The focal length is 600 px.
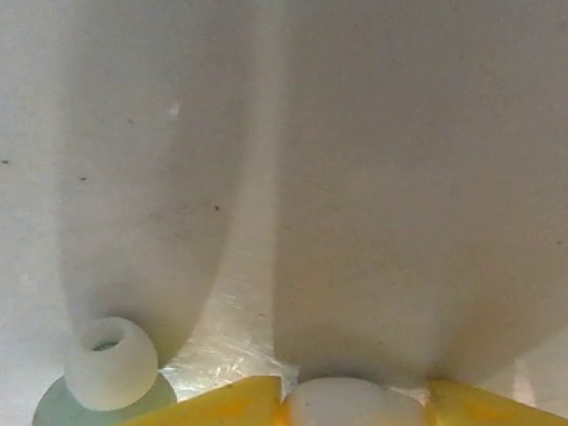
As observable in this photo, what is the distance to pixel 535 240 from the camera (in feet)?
0.22

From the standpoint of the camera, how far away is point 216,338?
89 millimetres

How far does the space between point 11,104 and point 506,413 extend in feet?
0.23

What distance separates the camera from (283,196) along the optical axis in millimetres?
69

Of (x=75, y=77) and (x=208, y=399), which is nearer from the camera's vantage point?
(x=75, y=77)

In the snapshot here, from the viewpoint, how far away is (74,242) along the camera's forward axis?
0.262 ft

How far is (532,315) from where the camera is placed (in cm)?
7.4

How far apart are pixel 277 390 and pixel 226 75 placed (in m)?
0.05

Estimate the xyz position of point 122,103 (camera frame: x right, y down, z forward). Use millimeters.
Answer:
(-17, -11, 64)

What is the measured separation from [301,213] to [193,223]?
0.045ft

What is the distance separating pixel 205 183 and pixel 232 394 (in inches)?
1.27

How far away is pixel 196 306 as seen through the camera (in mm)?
84

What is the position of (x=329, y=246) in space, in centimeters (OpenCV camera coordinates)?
(0.6, 0.4, 7.3)

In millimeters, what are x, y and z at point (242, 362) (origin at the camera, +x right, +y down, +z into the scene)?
(-6, 22, 92)

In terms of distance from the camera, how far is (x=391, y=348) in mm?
84

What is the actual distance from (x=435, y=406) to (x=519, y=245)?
0.03 metres

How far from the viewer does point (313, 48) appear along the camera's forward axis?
56 mm

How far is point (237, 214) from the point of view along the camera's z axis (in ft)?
0.23

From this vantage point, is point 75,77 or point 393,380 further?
point 393,380
